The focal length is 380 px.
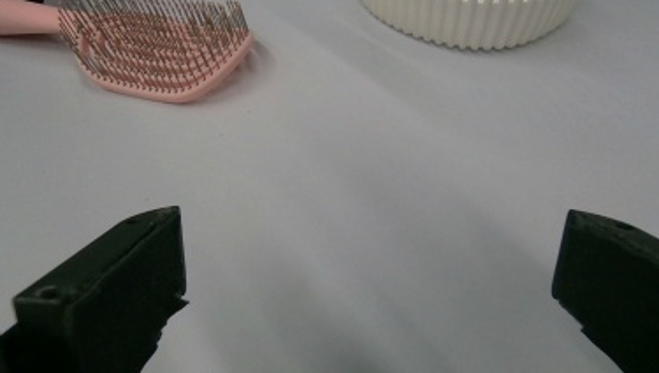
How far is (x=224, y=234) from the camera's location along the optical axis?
6.86 inches

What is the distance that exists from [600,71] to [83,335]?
262mm

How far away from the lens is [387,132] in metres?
0.201

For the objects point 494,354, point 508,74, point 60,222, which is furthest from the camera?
point 508,74

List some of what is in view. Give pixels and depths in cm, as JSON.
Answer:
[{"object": "white ribbed basket", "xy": [471, 14], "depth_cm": 21.0}, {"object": "brush", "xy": [160, 44], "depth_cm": 24.3}]

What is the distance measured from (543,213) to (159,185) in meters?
0.183

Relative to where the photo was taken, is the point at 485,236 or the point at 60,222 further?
the point at 60,222

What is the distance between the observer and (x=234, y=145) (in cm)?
20.6

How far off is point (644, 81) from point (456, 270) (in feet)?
0.523

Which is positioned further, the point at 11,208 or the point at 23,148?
the point at 23,148

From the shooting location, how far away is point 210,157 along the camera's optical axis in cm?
20.2

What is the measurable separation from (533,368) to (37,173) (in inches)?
9.95

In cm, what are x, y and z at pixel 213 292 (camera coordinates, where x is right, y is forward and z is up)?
(-4.8, 15.8, -4.4)

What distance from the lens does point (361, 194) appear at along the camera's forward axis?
180 millimetres

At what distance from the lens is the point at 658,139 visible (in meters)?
0.184

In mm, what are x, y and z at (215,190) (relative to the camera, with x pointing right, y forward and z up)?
(-57, 189, -2)

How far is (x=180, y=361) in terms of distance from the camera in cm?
14.4

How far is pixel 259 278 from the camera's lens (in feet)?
0.526
